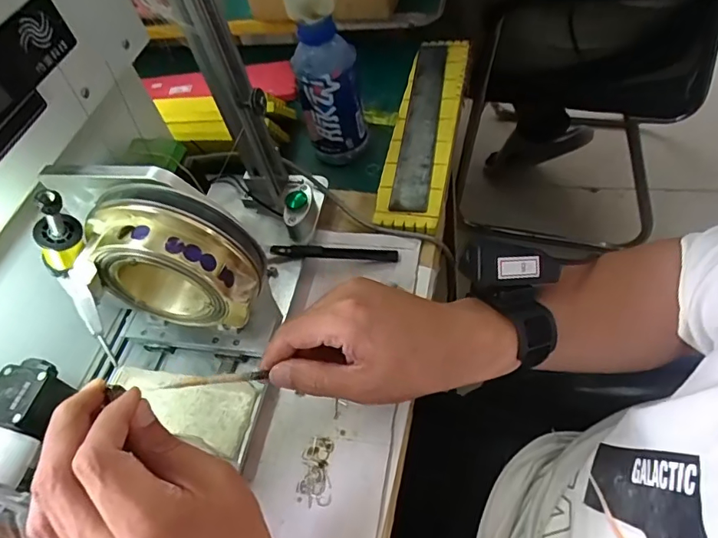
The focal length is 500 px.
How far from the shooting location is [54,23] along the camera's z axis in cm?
35.2

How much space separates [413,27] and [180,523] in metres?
0.624

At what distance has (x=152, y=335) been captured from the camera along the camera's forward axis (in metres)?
0.444

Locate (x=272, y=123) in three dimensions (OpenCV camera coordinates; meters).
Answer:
(-0.104, -0.177, 0.599)

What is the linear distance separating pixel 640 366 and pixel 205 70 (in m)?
0.449

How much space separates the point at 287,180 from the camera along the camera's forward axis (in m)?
0.561

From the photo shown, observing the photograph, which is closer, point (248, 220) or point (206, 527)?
point (206, 527)

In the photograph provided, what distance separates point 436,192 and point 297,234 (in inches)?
6.21

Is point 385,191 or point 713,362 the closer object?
point 713,362

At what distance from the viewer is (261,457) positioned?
40.3cm

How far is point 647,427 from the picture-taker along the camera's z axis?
1.104ft

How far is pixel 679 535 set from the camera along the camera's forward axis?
0.287 meters

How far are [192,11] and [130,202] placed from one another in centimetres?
17.9

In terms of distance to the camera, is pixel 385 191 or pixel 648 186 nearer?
pixel 385 191

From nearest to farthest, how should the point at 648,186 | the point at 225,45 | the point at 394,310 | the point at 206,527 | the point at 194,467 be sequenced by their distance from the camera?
the point at 206,527, the point at 194,467, the point at 394,310, the point at 225,45, the point at 648,186

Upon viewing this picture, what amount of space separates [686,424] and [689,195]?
1.177 metres

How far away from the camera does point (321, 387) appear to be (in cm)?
33.2

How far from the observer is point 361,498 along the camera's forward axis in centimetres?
37.1

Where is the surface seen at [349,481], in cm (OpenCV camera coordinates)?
(-0.7, 16.4, 38.1)

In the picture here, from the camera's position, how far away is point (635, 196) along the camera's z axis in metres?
1.315

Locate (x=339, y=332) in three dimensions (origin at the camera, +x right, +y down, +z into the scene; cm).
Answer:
(-1.3, 4.1, 32.0)

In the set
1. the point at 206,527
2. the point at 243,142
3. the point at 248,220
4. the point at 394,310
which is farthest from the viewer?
the point at 248,220
